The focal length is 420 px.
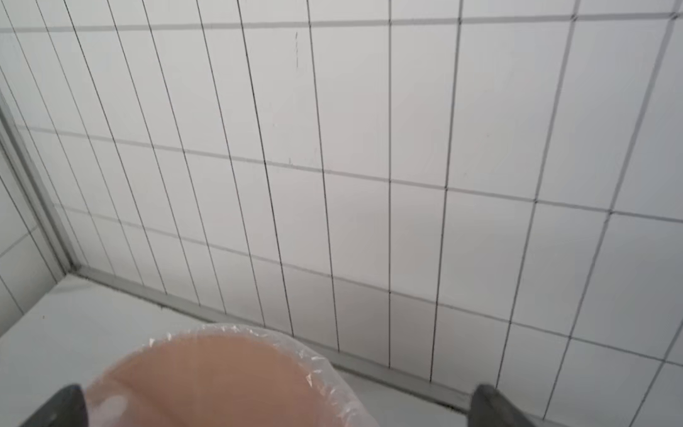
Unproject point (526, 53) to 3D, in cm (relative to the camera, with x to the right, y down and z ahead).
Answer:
(14.5, -12.2, 35.5)

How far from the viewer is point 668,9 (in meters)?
0.31

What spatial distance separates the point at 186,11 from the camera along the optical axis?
1.393 ft

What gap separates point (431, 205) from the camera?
1.529ft

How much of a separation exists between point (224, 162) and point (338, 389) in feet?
1.05

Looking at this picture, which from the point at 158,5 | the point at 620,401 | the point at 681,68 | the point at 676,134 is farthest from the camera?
the point at 620,401

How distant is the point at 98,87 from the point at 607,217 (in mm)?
600

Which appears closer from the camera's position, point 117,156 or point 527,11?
point 527,11

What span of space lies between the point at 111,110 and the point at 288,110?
28.1 centimetres

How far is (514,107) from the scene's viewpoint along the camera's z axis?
1.256 feet

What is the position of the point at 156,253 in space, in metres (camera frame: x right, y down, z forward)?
(-0.320, 0.063, 0.695)

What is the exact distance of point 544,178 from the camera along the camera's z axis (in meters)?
0.41

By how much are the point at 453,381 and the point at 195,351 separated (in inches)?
15.36

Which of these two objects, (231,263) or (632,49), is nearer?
(632,49)

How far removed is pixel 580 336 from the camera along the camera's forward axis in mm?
506

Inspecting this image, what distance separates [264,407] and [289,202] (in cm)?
23.6

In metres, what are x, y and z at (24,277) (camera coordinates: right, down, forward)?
(-0.610, 0.116, 0.743)

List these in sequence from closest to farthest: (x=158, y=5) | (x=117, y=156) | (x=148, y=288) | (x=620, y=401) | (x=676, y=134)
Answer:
(x=676, y=134) < (x=158, y=5) < (x=620, y=401) < (x=117, y=156) < (x=148, y=288)

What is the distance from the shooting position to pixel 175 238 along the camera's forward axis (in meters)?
0.65

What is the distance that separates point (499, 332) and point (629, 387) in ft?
0.45

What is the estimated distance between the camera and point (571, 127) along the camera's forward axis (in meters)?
0.38

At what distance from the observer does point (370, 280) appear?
0.56m

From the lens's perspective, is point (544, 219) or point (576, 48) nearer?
point (576, 48)
